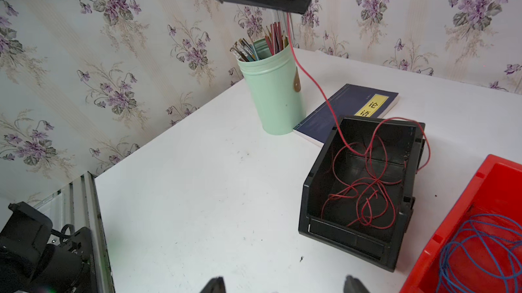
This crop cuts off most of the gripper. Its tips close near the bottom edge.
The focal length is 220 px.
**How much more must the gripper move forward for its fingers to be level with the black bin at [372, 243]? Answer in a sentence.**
The remaining forward travel before the fingers are even with the black bin at [372, 243] is 12.7 cm.

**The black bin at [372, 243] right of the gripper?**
Yep

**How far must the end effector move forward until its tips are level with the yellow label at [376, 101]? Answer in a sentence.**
Projected onto the approach axis, the distance from the fingertips to the yellow label at [376, 101] comes to 40.0 cm.

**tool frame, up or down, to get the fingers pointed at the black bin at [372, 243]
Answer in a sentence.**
For pointing at the black bin at [372, 243], the required vertical shift in the gripper frame is down.

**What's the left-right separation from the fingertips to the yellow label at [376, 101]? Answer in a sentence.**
The off-center distance of the yellow label at [376, 101] from the gripper centerline is 19.6 cm to the right.

